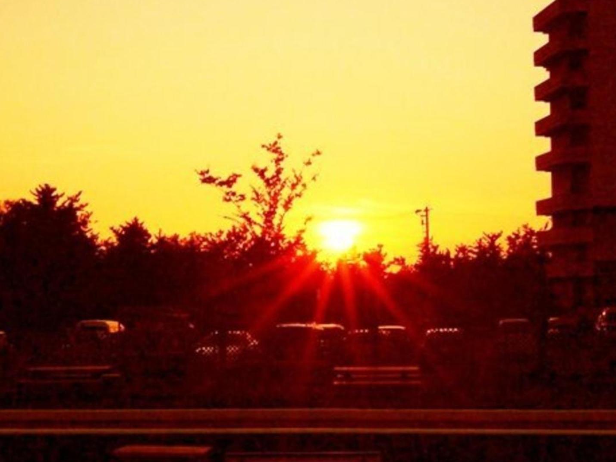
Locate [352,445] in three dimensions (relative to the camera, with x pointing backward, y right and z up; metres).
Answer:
(-16.04, 0.60, -2.90)

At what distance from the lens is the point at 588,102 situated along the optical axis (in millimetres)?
66542

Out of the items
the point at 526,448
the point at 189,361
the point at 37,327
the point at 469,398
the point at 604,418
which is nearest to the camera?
the point at 526,448

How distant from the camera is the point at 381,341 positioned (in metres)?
31.6

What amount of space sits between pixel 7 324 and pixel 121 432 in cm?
2377

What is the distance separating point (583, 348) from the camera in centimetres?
2946

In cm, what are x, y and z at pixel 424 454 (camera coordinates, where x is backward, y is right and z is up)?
(-1531, 151, -288)

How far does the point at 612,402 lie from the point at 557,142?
47947 millimetres

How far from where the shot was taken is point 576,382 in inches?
1105

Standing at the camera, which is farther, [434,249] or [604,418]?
[434,249]

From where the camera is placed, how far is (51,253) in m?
40.2

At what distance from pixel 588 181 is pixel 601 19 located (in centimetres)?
906

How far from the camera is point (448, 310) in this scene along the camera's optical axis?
154 feet

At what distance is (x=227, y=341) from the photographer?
30756mm

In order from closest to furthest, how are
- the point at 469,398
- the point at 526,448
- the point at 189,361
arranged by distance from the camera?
the point at 526,448 < the point at 469,398 < the point at 189,361

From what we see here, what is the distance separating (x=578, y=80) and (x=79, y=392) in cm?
4584

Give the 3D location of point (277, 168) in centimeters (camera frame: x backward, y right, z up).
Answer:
(-4388, -114, 231)

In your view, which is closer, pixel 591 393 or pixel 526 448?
pixel 526 448

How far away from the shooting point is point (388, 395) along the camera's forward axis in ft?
82.8

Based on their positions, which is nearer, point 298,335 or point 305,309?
point 298,335

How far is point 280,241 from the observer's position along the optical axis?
42157mm

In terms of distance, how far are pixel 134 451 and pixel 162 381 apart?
17.7 meters

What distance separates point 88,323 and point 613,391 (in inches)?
902
